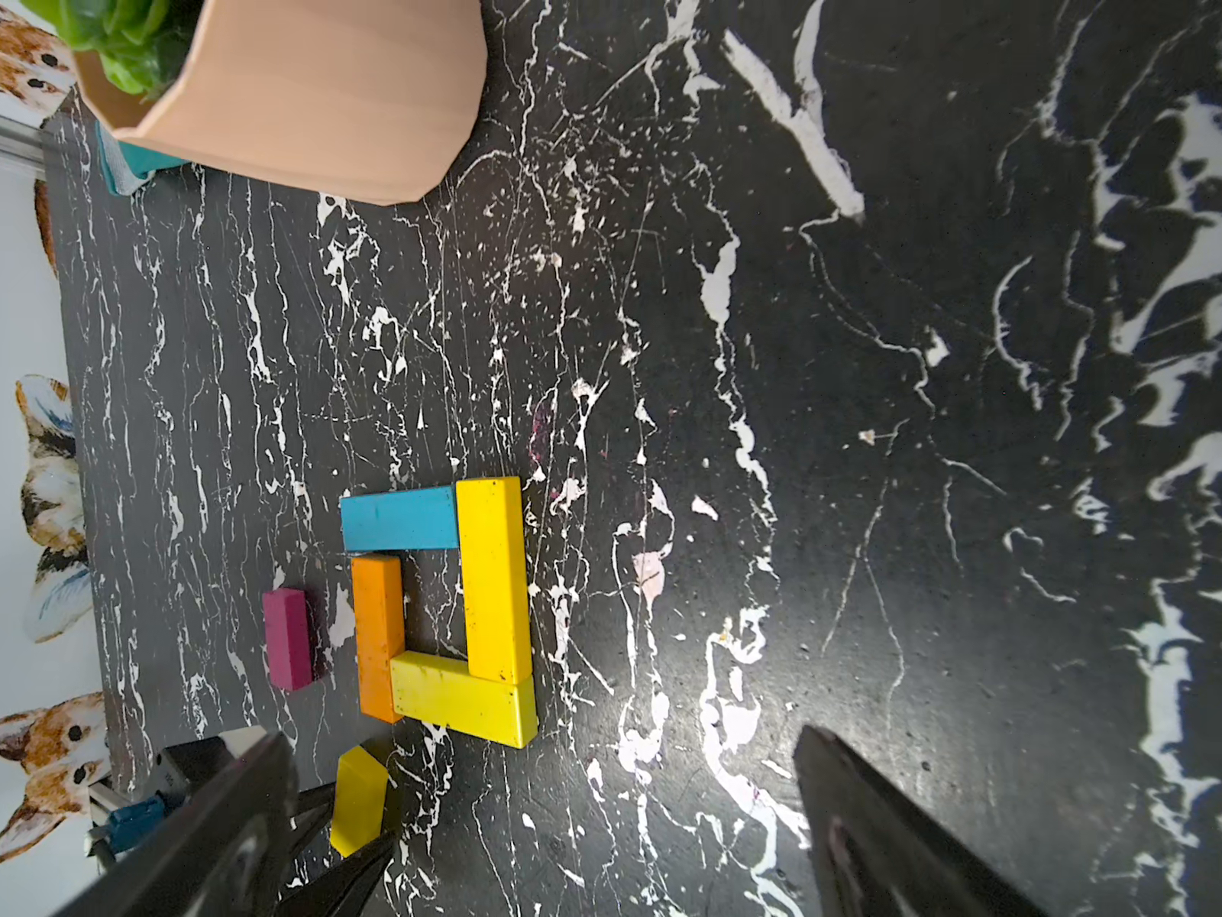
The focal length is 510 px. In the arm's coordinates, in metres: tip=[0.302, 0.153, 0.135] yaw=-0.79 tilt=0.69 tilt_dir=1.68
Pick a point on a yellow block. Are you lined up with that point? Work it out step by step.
Yellow block: pixel (442, 695)
Where the gripper would land, going straight down: (728, 591)
Gap right in the image ≈ -0.139 m
Gap up in the image ≈ -0.069 m
Image right, in the arm's axes = (cos(yaw), sin(yaw)) = (cos(-0.79), sin(-0.79)) = (0.704, -0.710)
Image up, in the arm's axes = (-sin(yaw), cos(yaw)) = (0.710, 0.704)
Move = gap right × image right + gap up × image up = -0.139 × (0.704, -0.710) + (-0.069) × (0.710, 0.704) = (-0.147, 0.050) m
Goal = tip + move = (0.302, 0.153) + (-0.147, 0.050) = (0.155, 0.203) m
Distance to move = √((-0.147)² + 0.050²) = 0.155 m
Lined up (within 0.02 m)? 0.155 ≥ 0.02, so no
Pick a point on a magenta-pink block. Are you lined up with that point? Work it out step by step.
Magenta-pink block: pixel (289, 657)
Where the gripper would land, going straight down: (728, 591)
Gap right in the image ≈ -0.279 m
Gap up in the image ≈ -0.083 m
Image right, in the arm's axes = (cos(yaw), sin(yaw)) = (cos(-0.79), sin(-0.79)) = (0.704, -0.710)
Image up, in the arm's axes = (-sin(yaw), cos(yaw)) = (0.710, 0.704)
Move = gap right × image right + gap up × image up = -0.279 × (0.704, -0.710) + (-0.083) × (0.710, 0.704) = (-0.255, 0.140) m
Goal = tip + move = (0.302, 0.153) + (-0.255, 0.140) = (0.047, 0.293) m
Distance to move = √((-0.255)² + 0.140²) = 0.291 m
Lined up (within 0.02 m)? 0.291 ≥ 0.02, so no
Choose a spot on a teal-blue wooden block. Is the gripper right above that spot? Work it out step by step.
Teal-blue wooden block: pixel (406, 520)
Where the gripper would land, going straight down: (728, 591)
Gap right in the image ≈ -0.163 m
Gap up in the image ≈ 0.013 m
Image right, in the arm's axes = (cos(yaw), sin(yaw)) = (cos(-0.79), sin(-0.79)) = (0.704, -0.710)
Image up, in the arm's axes = (-sin(yaw), cos(yaw)) = (0.710, 0.704)
Move = gap right × image right + gap up × image up = -0.163 × (0.704, -0.710) + 0.013 × (0.710, 0.704) = (-0.106, 0.125) m
Goal = tip + move = (0.302, 0.153) + (-0.106, 0.125) = (0.196, 0.278) m
Distance to move = √((-0.106)² + 0.125²) = 0.164 m
Lined up (within 0.02 m)? 0.164 ≥ 0.02, so no
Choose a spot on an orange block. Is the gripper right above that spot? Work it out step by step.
Orange block: pixel (376, 571)
Where the gripper would land, going straight down: (728, 591)
Gap right in the image ≈ -0.190 m
Gap up in the image ≈ -0.016 m, ignoring height (the point only appears above the landing spot because of the viewpoint)
Image right, in the arm's axes = (cos(yaw), sin(yaw)) = (cos(-0.79), sin(-0.79)) = (0.704, -0.710)
Image up, in the arm's axes = (-sin(yaw), cos(yaw)) = (0.710, 0.704)
Move = gap right × image right + gap up × image up = -0.190 × (0.704, -0.710) + (-0.016) × (0.710, 0.704) = (-0.145, 0.124) m
Goal = tip + move = (0.302, 0.153) + (-0.145, 0.124) = (0.157, 0.277) m
Distance to move = √((-0.145)² + 0.124²) = 0.191 m
Lined up (within 0.02 m)? 0.191 ≥ 0.02, so no
